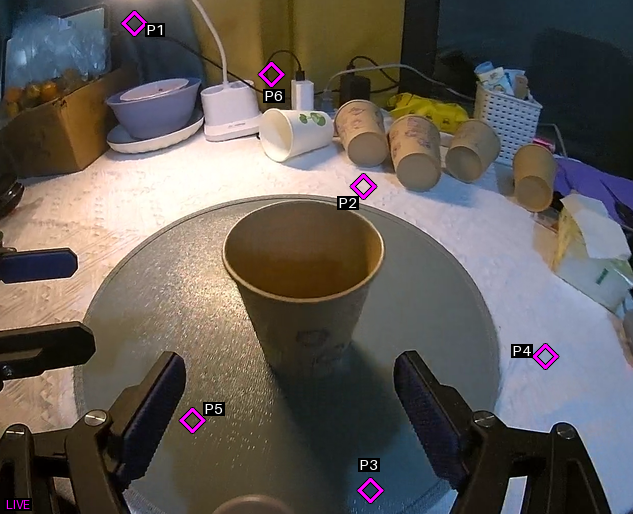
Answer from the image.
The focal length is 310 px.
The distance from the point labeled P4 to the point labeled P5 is 248 mm.
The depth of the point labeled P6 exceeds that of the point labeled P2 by 108 mm.
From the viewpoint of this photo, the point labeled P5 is 150 mm away.
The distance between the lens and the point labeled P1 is 391 mm.
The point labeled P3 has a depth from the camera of 127 mm.
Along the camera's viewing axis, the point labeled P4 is 184 mm out.
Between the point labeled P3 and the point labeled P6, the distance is 546 mm.
